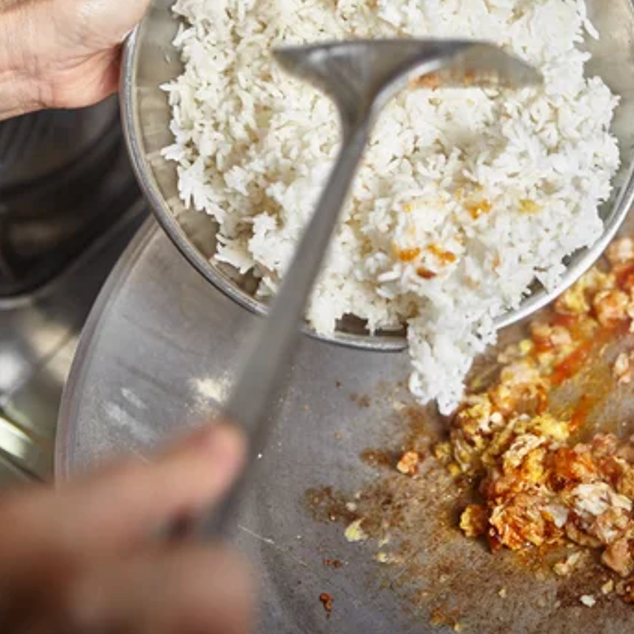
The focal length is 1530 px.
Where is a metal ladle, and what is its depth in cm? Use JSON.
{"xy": [359, 111], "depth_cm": 57.0}
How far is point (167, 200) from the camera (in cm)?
63.7
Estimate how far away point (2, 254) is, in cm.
77.5
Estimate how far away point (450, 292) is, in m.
0.611
